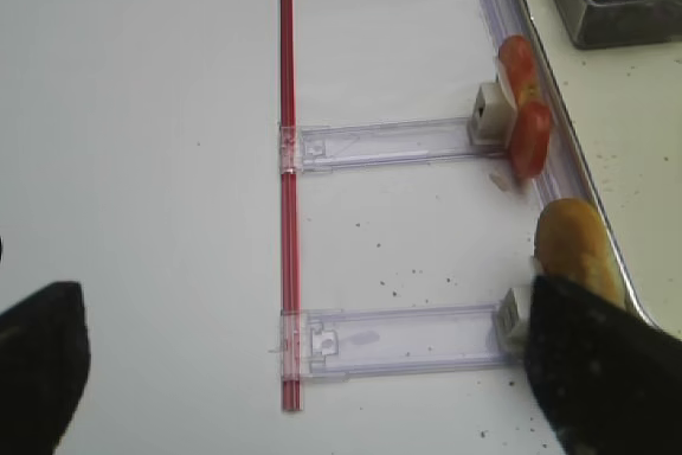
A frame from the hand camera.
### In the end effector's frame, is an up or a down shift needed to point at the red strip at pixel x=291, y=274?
down

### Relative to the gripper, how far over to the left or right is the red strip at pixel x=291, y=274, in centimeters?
left: 0.7cm

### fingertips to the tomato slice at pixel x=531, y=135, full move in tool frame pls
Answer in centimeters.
right: 13.2cm, down: 2.6cm, forward: 22.1cm

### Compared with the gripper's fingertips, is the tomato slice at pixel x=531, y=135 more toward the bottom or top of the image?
top

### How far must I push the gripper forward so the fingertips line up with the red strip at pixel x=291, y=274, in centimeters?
21.0cm

